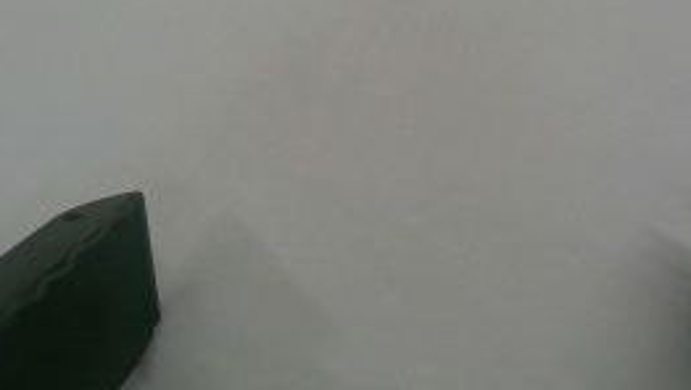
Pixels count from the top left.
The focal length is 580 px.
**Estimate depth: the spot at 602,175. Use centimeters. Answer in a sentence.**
From where the picture was taken, the spot at 602,175 is about 10.5 centimeters away.

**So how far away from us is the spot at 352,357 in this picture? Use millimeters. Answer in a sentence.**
From where the picture was taken, the spot at 352,357 is about 94 millimeters away.

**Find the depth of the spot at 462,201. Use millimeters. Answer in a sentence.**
The spot at 462,201 is at a depth of 104 millimeters.

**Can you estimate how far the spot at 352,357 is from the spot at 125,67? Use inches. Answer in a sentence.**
Taking depth into account, the spot at 125,67 and the spot at 352,357 are 2.9 inches apart.

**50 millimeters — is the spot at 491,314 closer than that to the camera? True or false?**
false

